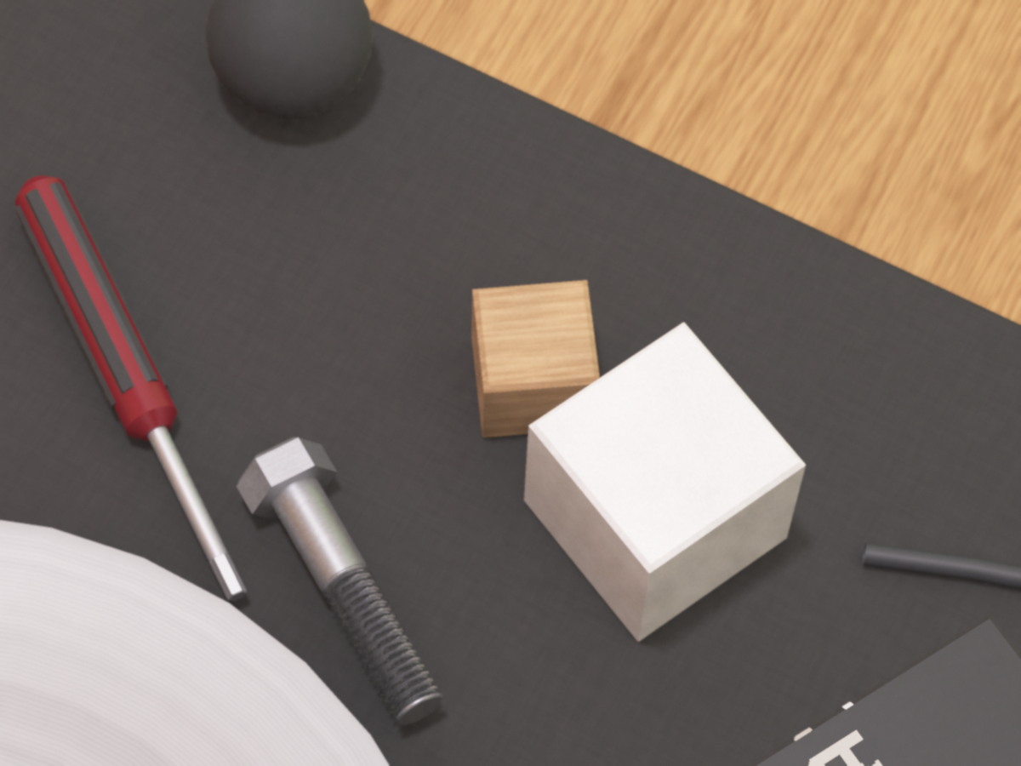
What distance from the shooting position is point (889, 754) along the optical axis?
46.8 cm

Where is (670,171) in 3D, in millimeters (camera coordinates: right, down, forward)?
(39, -51, 746)

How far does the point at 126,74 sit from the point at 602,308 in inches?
5.20

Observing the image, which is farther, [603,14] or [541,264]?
[603,14]

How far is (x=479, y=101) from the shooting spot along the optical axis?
753 millimetres

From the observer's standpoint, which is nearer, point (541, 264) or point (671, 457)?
point (671, 457)

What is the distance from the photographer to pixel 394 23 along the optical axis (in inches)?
64.92

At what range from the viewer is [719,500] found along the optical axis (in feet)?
2.169

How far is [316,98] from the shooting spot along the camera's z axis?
727 mm

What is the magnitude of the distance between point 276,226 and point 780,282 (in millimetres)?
121

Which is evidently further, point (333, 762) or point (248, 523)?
point (248, 523)

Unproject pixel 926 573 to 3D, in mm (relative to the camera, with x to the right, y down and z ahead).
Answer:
(94, 43, 699)

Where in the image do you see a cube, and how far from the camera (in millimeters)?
[530, 351], 694 millimeters

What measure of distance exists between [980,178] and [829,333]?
0.909 m

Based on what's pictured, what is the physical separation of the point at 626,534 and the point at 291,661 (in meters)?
0.078

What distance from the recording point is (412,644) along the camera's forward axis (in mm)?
681

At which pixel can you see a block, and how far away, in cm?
[661,480], 66.3 cm

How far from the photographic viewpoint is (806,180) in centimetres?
161.2

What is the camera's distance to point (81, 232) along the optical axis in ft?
2.364
